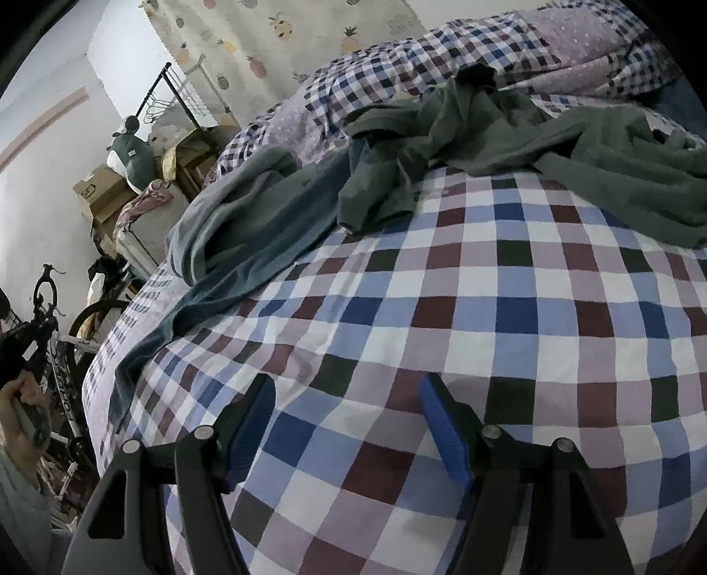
From the lens, the dark green garment @ (486, 132) is about 23.1 cm away.
The depth of the blue-grey garment @ (248, 230) exceeds that of the checked bed @ (530, 309) by 23.1 cm.
Between pixel (524, 205) and pixel (174, 187), the nearer to the camera turns out to be pixel (524, 205).
The depth at pixel (326, 130) is 61.2 cm.
Pixel (559, 296) has a depth from the camera of 12.3 cm.
